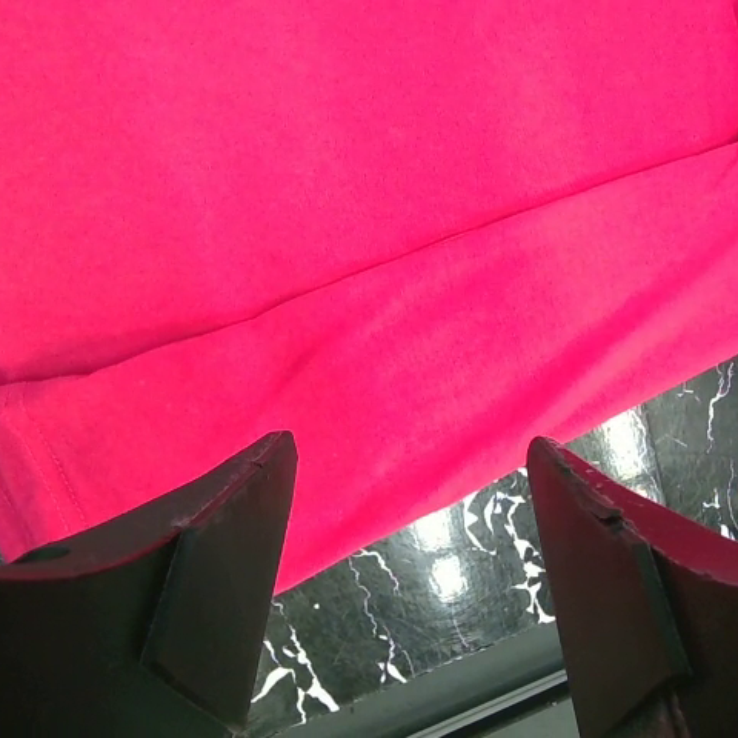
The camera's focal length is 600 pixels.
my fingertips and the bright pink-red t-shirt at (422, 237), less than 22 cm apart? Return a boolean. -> true
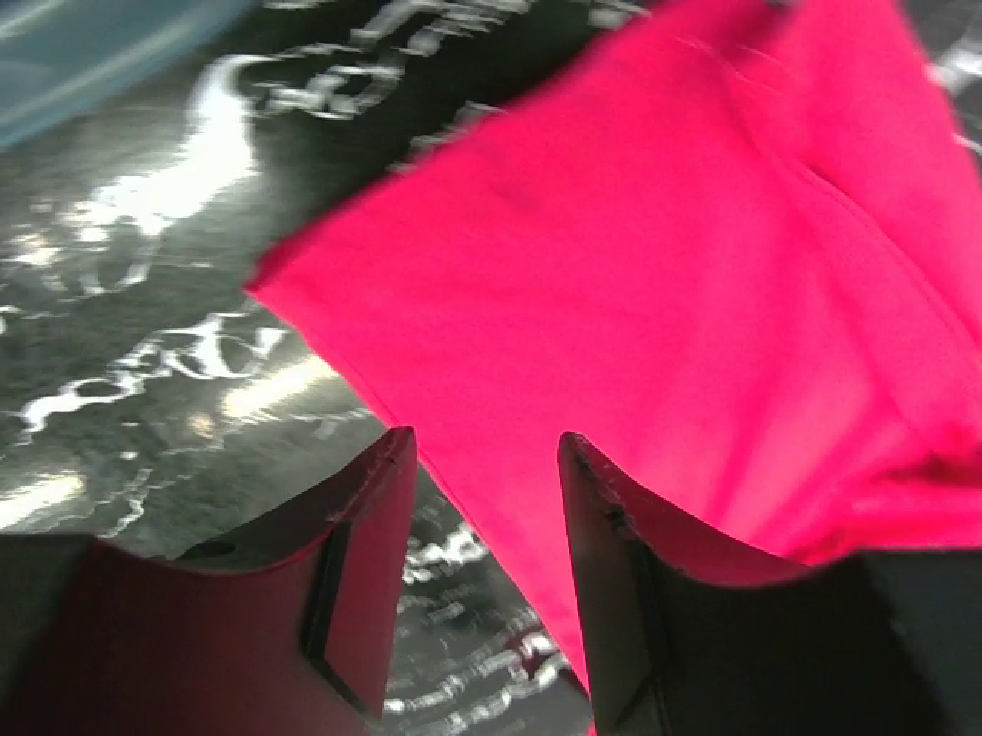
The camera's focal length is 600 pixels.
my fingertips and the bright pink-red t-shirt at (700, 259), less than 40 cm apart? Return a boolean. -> true
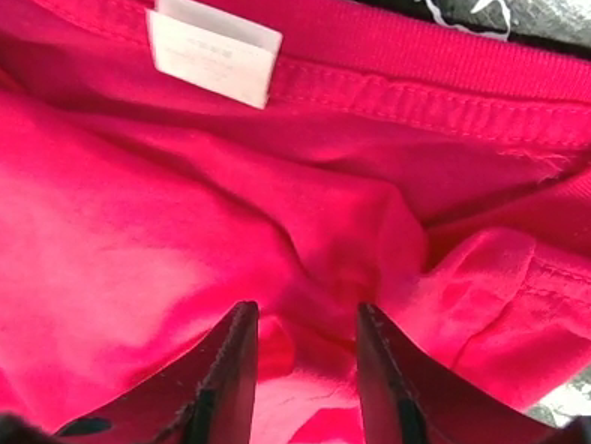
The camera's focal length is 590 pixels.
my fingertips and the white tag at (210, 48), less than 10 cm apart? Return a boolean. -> true
